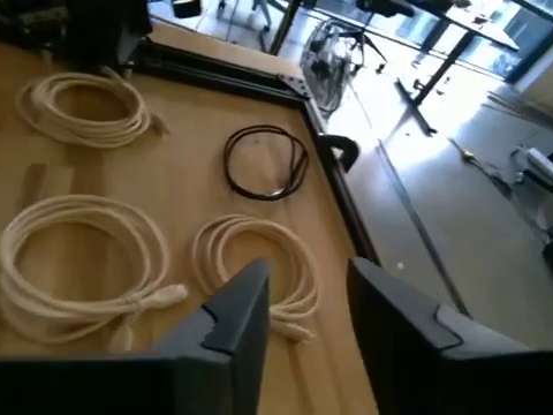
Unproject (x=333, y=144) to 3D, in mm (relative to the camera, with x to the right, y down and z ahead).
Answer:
(98, -108, 640)

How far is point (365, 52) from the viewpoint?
11.706 ft

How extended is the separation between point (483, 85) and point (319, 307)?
16.136 feet

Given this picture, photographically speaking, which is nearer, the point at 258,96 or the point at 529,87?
the point at 258,96

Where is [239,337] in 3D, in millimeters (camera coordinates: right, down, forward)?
(-6, 22, 62)

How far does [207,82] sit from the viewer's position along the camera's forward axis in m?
0.631

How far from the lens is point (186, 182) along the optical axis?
0.484m

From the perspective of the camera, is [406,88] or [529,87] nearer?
[406,88]

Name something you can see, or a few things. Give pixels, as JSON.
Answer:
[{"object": "white coils", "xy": [252, 259]}]

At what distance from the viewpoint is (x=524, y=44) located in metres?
4.401

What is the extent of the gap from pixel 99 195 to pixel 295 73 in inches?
19.75

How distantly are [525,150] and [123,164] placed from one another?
3.707 metres

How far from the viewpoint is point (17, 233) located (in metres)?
0.333

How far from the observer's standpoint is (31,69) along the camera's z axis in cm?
49.9

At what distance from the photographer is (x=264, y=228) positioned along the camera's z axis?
1.535ft

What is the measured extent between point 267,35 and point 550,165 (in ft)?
8.483

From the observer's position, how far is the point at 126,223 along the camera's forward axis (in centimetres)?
39.3

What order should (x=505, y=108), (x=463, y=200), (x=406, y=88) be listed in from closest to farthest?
(x=463, y=200), (x=406, y=88), (x=505, y=108)
